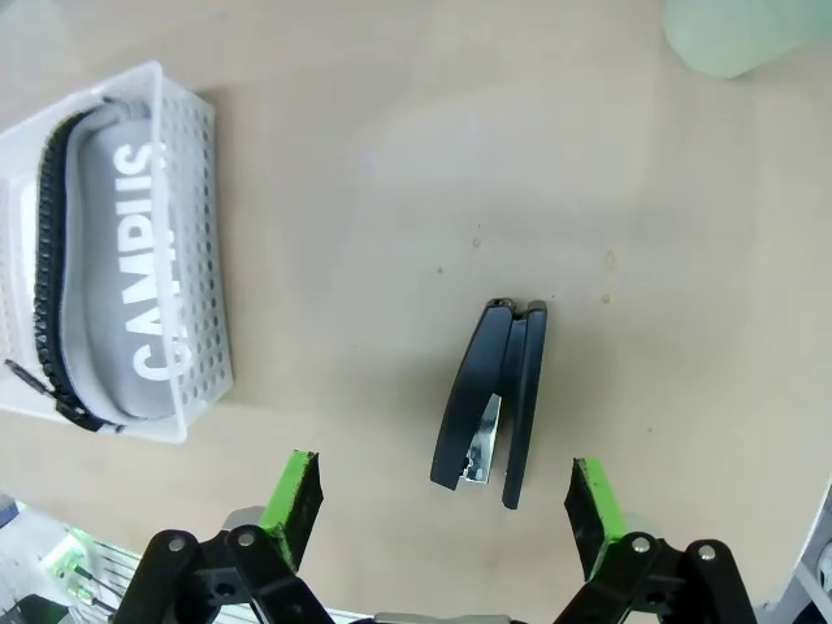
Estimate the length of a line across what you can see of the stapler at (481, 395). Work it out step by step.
Actual size ≈ 4.6 cm
Edge pixels: (452, 390), (535, 406)
Size in the image = √((535 − 452)² + (406 − 390)²) = 85 px
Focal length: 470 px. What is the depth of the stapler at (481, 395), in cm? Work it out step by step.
Distance from the camera = focal length × actual size ÷ size in the image = 470 × 4.6 ÷ 85 = 25.4 cm
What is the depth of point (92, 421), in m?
0.224
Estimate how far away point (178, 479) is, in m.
0.338
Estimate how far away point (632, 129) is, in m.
0.234
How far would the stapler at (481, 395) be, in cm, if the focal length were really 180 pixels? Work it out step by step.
Distance from the camera = focal length × actual size ÷ size in the image = 180 × 4.6 ÷ 85 = 9.7 cm
